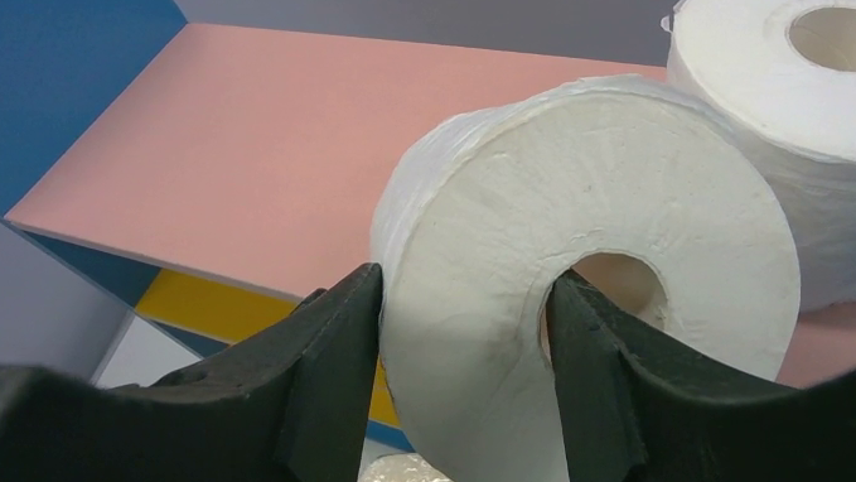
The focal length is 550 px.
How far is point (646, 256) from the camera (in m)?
0.132
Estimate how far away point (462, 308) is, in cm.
13.0
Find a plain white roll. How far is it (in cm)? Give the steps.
Location: (565, 177)
Opposite edges: (390, 388), (746, 162)
Size in the image = √((746 − 390)² + (388 − 162)²) = 422 px
True size ≈ 10.1 cm
Distance = focal length × true size / size in the image = 550 × 10.1 / 422 = 13.2 cm
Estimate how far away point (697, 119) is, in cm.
12.6
